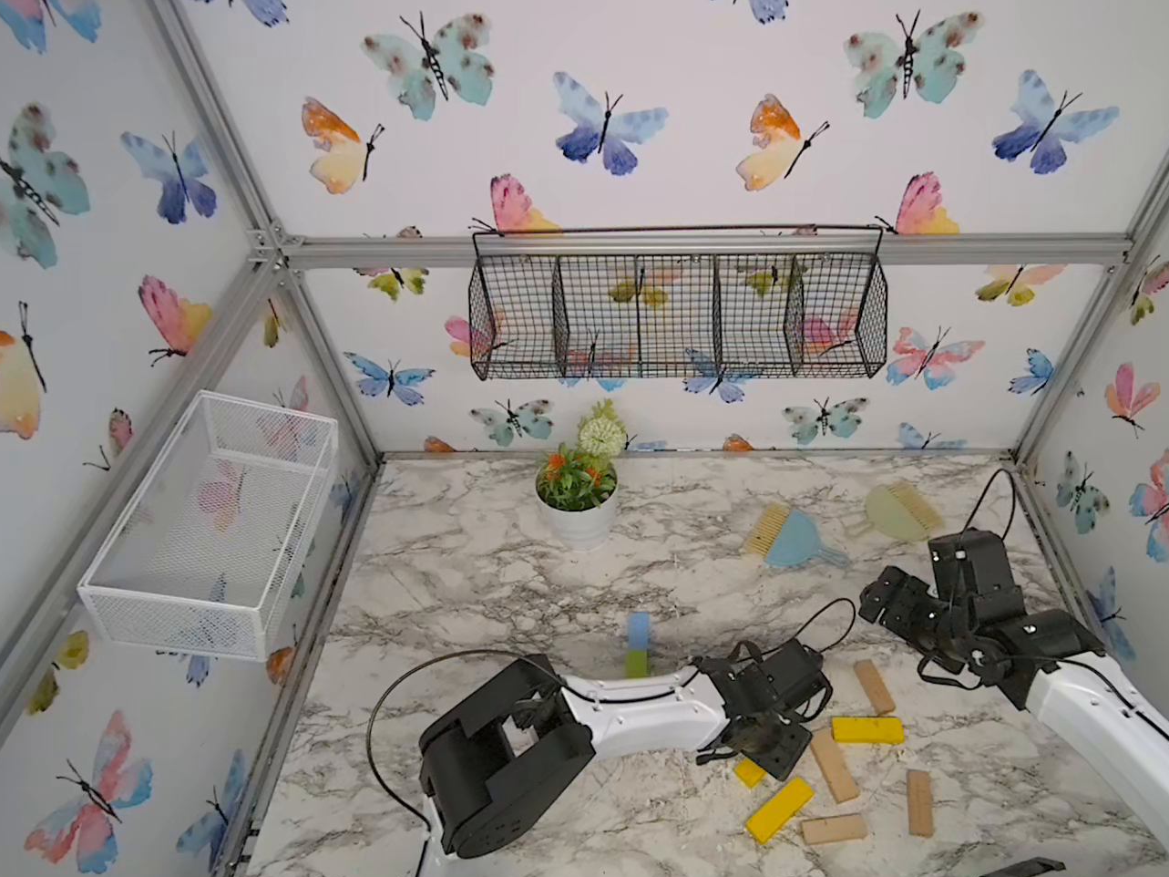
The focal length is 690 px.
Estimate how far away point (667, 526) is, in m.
1.14
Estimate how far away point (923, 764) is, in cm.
88.7
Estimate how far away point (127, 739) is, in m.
0.73
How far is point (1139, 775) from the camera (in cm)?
47.8
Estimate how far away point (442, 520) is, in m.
1.15
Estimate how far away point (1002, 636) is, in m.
0.57
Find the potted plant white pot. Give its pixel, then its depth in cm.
(577, 487), 97.6 cm
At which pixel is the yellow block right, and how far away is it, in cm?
(845, 727), 90.8 cm
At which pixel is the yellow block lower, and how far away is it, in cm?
(779, 809), 84.4 cm
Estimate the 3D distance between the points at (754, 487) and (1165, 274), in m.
0.64
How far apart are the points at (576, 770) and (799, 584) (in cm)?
64.7
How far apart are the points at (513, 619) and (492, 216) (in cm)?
57.0
